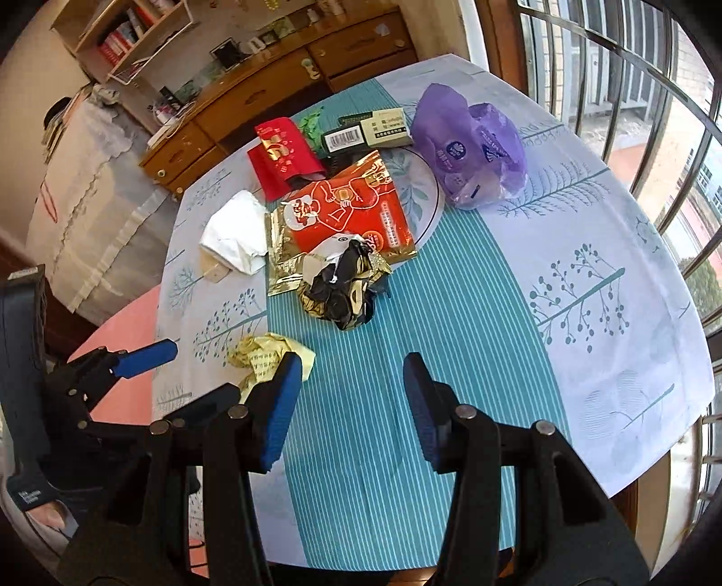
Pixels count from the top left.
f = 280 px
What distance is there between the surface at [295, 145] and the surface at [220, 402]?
Roughly 27.7 centimetres.

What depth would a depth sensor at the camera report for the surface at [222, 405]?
Roughly 13.2 centimetres.

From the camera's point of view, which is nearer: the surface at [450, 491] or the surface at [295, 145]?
The surface at [450, 491].

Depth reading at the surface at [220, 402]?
Roughly 13.3 centimetres.

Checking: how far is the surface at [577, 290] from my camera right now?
Roughly 16.6 centimetres.

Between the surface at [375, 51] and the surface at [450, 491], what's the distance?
Roughly 108.0 centimetres.

